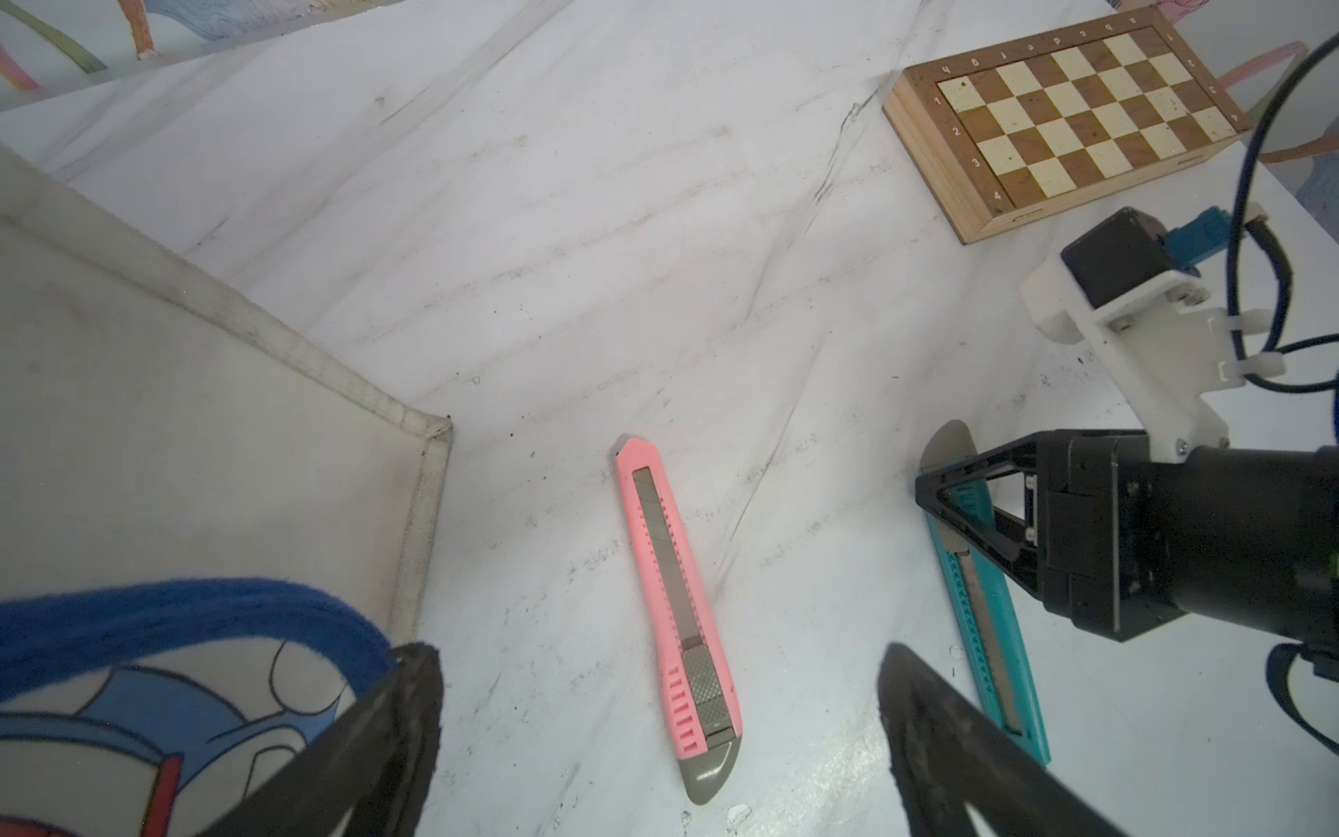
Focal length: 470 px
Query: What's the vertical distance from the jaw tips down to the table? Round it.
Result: 0.15 meters
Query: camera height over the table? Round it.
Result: 0.26 meters
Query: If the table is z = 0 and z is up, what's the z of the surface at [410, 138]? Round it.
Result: 0.00 meters
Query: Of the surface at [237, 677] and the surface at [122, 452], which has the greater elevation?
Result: The surface at [122, 452]
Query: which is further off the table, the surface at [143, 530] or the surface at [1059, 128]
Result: The surface at [143, 530]
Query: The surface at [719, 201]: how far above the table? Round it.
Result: 0.00 meters
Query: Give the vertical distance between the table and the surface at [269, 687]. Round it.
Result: 0.07 meters
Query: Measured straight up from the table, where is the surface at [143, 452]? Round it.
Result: 0.12 meters
